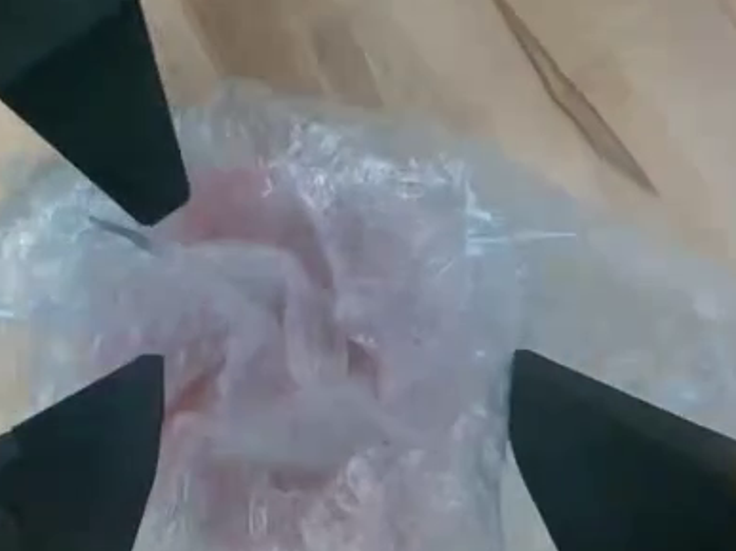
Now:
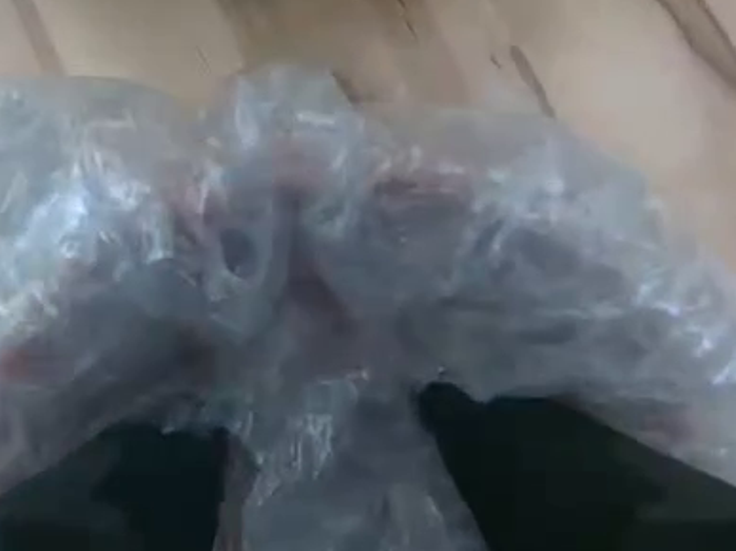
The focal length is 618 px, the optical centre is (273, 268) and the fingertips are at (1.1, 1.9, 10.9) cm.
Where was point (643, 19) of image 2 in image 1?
[549, 121]
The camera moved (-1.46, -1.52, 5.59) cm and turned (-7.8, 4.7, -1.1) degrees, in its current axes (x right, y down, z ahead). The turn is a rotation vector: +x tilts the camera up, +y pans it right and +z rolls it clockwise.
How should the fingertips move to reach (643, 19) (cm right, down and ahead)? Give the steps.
In image 1: (549, 121)
Lens distortion: small
With the camera's turn undone = (549, 121) rotated by (7.8, -4.7, 1.1) degrees = (504, 40)
Shift in x = 504 - 643 = -139 px
Pixels from centre = 504 - 273 = 231 px
Depth = (focal length * move right - pixels from centre * move ahead) / shift = (618 * (-1.46) - 231 * 5.59) / (-139) = (-902.28 - 1291.29) / (-139) = -2193.57 / (-139) = 15.8 cm
Right of the camera = (x - centre x) * depth / focal length = (643 - 273) * 15.8 / 618 = 9.5 cm
Down from the camera = (y - centre y) * depth / focal length = (19 - 268) * 15.8 / 618 = -6.4 cm
From the fingertips = (right, down, depth) - fingertips = (9.5, -6.4, 15.8) - (1.1, 1.9, 10.9) = (8.4, -8.3, 4.9) cm
Between the fingers? no
